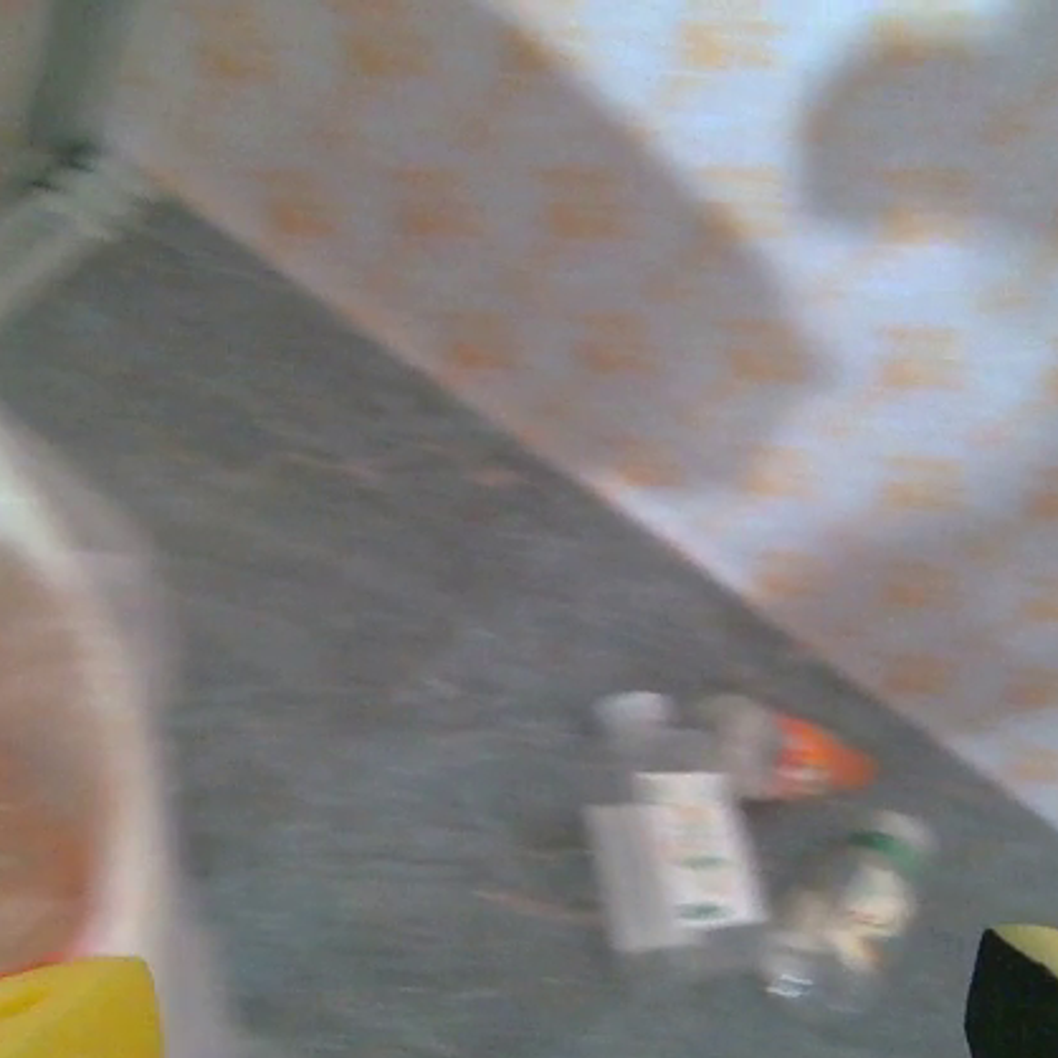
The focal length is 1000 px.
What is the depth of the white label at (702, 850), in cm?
54.5
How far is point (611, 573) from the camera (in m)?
0.69
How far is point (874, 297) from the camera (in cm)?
57.8
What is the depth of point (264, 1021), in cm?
43.5
